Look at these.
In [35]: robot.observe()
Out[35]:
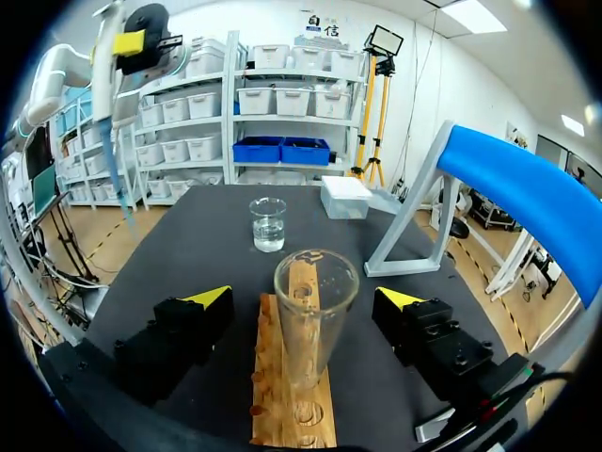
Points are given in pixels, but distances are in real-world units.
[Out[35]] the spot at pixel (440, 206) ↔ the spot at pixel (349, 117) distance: 4.7 feet.
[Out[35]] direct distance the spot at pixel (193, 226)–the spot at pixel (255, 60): 5.1 feet.
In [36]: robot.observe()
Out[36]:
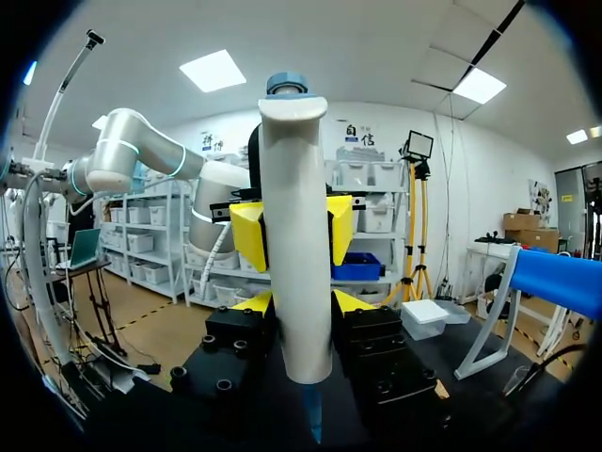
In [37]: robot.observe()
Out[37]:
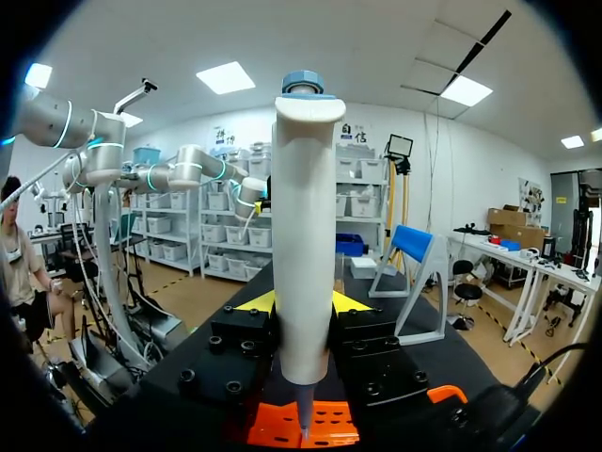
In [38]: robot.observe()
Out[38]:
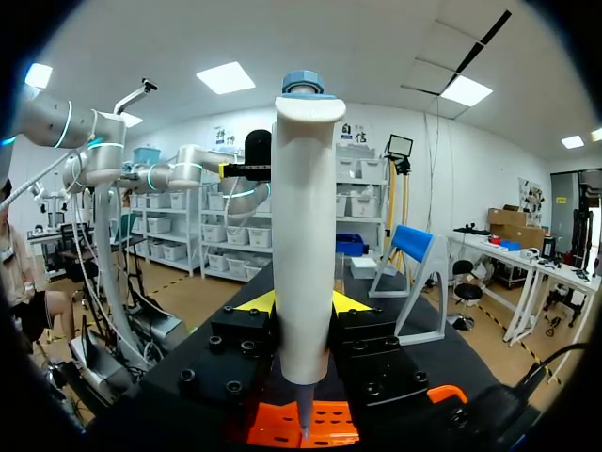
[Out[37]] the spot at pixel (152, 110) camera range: 7.4 feet.
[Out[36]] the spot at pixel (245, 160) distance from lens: 6.1 feet.
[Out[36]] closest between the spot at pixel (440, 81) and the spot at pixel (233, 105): The spot at pixel (440, 81).
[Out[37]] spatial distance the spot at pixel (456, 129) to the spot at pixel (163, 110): 16.2 feet.
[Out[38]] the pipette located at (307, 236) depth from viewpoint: 0.3 feet.
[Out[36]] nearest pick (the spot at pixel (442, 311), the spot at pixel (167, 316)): The spot at pixel (442, 311).
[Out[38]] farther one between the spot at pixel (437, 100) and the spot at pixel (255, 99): The spot at pixel (255, 99).
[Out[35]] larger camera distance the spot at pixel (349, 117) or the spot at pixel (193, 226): The spot at pixel (349, 117).
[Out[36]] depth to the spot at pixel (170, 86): 5.2 feet.
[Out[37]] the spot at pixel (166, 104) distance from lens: 7.3 feet.
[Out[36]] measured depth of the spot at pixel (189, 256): 6.3 feet.
